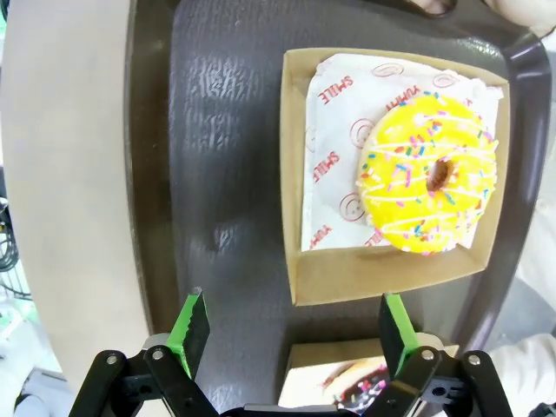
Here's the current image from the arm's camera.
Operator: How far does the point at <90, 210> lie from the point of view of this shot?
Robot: 37.5 cm.
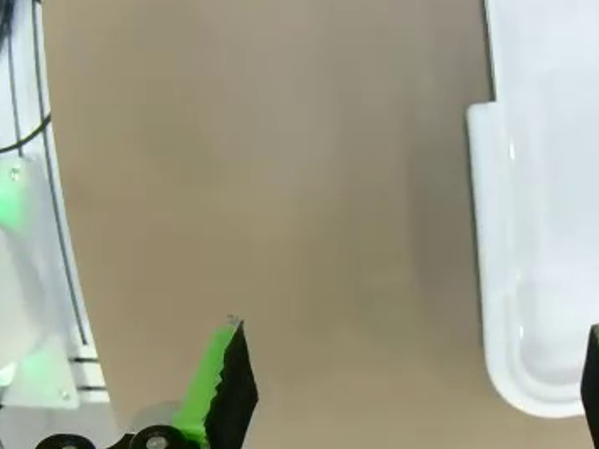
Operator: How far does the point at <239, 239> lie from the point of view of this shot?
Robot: 34.6 cm.
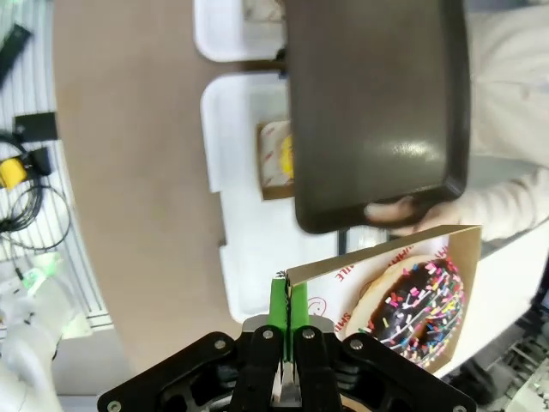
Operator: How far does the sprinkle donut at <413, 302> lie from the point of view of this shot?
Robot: 16.0 cm.
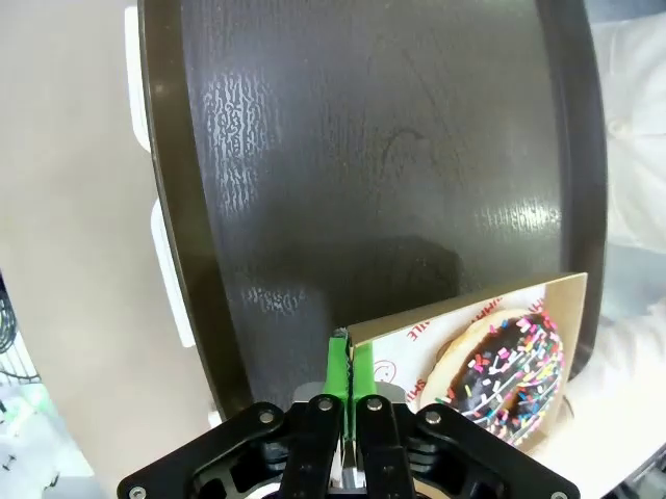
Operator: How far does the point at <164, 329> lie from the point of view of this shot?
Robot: 41.5 cm.
